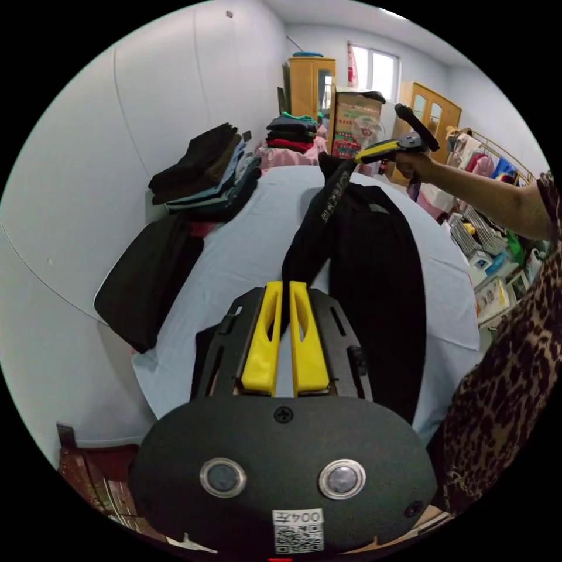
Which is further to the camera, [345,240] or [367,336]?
[345,240]

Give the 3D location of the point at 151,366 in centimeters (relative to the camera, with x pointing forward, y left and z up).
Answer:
(33.0, 35.9, -21.6)

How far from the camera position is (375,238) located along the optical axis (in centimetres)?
46.4

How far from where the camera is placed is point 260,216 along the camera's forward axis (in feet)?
1.851

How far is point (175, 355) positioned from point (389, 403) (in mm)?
517

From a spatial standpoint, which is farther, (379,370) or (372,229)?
(372,229)

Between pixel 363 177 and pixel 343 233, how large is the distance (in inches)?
20.83

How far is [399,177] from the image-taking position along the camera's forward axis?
217.7 cm

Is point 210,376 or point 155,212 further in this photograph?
point 155,212

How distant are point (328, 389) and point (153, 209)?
869 millimetres

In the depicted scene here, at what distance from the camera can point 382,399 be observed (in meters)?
0.266

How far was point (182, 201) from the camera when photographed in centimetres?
50.9

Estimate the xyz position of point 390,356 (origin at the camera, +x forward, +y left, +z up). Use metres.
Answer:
(0.302, -0.238, -0.156)

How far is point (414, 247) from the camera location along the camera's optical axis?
0.435 meters

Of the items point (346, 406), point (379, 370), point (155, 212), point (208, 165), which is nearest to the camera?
point (346, 406)

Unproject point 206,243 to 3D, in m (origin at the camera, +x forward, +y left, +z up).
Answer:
(0.525, 0.267, 0.150)

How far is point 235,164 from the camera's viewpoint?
1.698ft

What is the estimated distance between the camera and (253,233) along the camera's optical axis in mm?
517

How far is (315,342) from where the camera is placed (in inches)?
3.07

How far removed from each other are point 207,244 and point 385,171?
11.978 ft

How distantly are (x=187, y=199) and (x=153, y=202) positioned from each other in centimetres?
19.0

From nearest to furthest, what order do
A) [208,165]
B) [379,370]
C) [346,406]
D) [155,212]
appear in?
1. [346,406]
2. [379,370]
3. [208,165]
4. [155,212]

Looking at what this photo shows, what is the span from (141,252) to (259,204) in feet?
1.523
